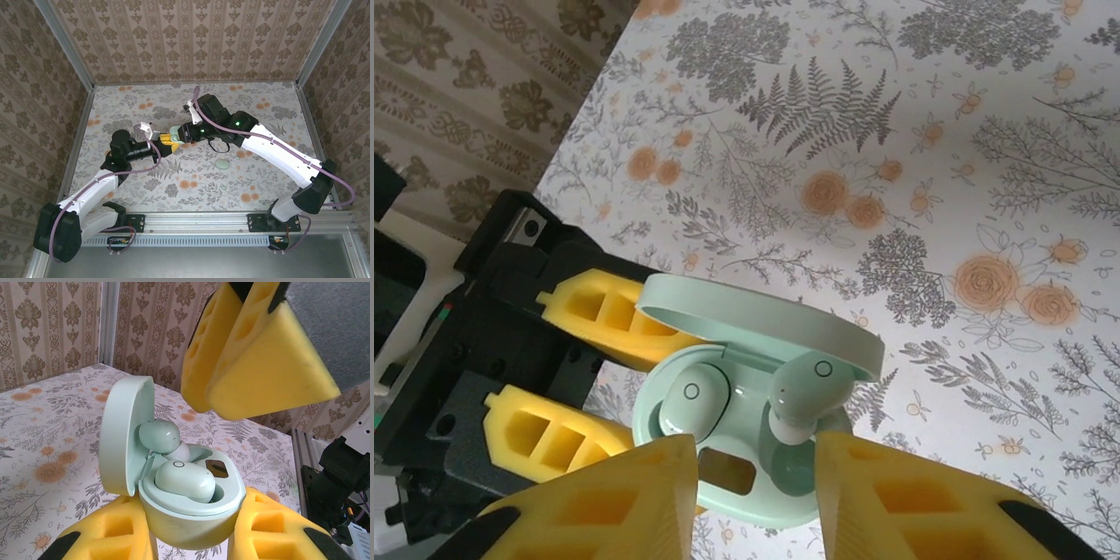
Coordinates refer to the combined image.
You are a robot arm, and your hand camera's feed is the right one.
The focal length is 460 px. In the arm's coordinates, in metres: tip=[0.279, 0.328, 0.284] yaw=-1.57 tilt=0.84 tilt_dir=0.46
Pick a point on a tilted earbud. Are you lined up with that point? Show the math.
Tilted earbud: at (807, 391)
Spot straight below the gripper: (791, 446)
Gap right in the image ≈ 0.006 m
Gap up in the image ≈ 0.013 m
Image right, in the arm's axes = (cos(yaw), sin(yaw)) = (cos(-1.57), sin(-1.57)) = (0.001, -1.000)
Image up, in the arm's axes = (-sin(yaw), cos(yaw)) = (1.000, 0.001)
Move = gap right × image right + gap up × image up = 0.006 × (0.001, -1.000) + 0.013 × (1.000, 0.001) = (0.013, -0.006) m
Goal = tip + move = (0.279, 0.328) + (0.013, -0.006) = (0.292, 0.322) m
Length of the move = √(0.013² + (-0.006)²) = 0.014 m
Lined up (within 0.02 m)? 0.014 < 0.02, so yes
